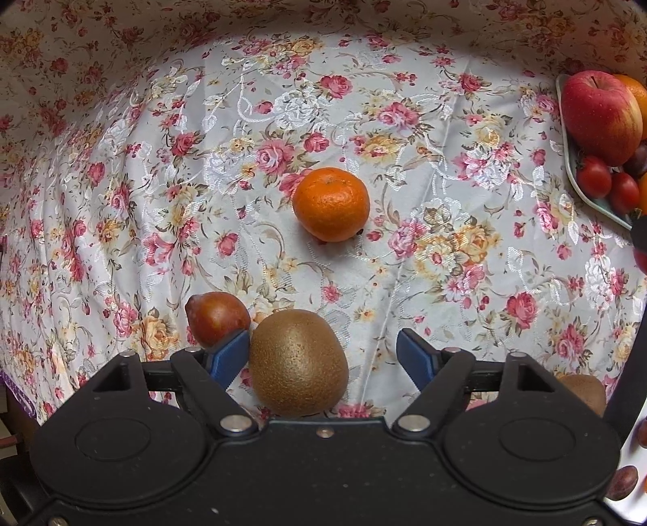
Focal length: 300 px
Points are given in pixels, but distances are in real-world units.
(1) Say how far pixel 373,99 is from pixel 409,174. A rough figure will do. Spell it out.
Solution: Seven centimetres
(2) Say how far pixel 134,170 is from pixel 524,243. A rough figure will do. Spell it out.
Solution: Thirty centimetres
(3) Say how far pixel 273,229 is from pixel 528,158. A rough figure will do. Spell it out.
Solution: Nineteen centimetres
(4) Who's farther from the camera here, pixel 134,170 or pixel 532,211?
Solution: Pixel 134,170
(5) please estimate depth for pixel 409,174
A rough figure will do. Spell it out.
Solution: Nineteen centimetres
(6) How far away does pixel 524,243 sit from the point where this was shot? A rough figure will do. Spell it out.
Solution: Seventeen centimetres
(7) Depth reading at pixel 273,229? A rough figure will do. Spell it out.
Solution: Nineteen centimetres
